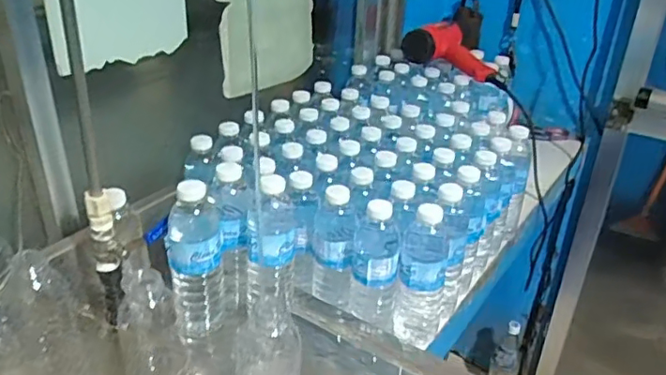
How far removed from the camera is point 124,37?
0.75m

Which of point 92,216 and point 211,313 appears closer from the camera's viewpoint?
point 92,216

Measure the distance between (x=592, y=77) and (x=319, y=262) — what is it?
3.083 feet

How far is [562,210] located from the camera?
1.38 m

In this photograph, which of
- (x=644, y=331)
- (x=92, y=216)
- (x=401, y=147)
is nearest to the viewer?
(x=92, y=216)

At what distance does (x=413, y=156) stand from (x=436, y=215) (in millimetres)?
207

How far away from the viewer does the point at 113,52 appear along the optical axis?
2.418 feet

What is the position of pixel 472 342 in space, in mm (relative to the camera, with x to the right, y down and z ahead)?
(445, 495, 1800)

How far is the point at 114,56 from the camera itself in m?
0.74

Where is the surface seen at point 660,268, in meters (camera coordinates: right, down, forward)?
(1.305, 0.323, 2.246)

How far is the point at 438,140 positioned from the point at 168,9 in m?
0.46

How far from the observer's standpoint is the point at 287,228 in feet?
2.46

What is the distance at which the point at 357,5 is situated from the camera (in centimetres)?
122.2

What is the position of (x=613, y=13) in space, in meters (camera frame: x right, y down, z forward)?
(0.609, -0.378, 1.226)

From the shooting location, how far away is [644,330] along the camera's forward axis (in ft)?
6.72

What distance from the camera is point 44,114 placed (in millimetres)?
672

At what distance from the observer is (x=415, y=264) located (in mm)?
703

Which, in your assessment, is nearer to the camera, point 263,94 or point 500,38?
point 263,94

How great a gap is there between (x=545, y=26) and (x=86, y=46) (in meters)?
1.03

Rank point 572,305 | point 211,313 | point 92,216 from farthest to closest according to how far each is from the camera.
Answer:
point 572,305, point 211,313, point 92,216

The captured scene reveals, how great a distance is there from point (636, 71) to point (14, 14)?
1286mm

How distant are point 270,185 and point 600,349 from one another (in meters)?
1.77

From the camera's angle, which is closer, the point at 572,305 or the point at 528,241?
the point at 528,241
